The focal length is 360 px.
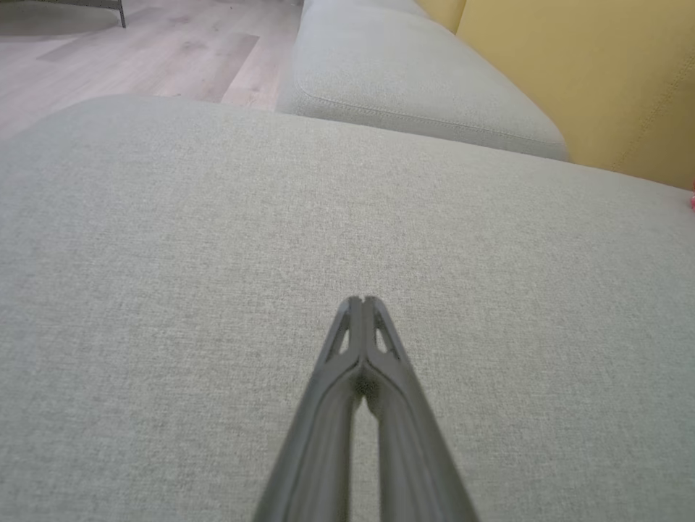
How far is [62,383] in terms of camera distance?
157mm

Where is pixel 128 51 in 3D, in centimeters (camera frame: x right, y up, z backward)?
(-94.7, 90.8, -155.7)

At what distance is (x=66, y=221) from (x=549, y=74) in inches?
38.30

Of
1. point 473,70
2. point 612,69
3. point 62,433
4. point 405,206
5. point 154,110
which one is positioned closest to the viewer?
point 62,433

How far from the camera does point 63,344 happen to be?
170 millimetres

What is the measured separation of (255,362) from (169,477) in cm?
5.9

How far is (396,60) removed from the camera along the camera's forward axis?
73.1 centimetres

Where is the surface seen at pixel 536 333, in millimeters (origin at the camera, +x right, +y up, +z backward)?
(120, -46, -217)

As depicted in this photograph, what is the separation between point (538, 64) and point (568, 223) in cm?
76.7

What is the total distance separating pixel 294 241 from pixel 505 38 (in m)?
1.145

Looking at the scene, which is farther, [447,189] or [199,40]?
[199,40]

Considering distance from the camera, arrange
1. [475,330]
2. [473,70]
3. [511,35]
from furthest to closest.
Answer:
[511,35] > [473,70] > [475,330]

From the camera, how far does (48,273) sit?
19.8 cm

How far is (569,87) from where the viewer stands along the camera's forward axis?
750 millimetres

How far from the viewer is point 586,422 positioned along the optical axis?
18.3 centimetres

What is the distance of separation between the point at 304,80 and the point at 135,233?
50.6 centimetres

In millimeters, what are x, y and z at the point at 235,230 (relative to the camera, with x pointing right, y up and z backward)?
(-75, 21, -242)

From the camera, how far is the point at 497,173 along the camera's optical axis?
1.230ft

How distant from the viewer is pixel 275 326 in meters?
0.194

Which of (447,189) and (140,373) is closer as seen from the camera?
(140,373)

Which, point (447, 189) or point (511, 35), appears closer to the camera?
point (447, 189)

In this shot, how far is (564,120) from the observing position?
75.2cm

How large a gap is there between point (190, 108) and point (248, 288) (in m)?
0.282
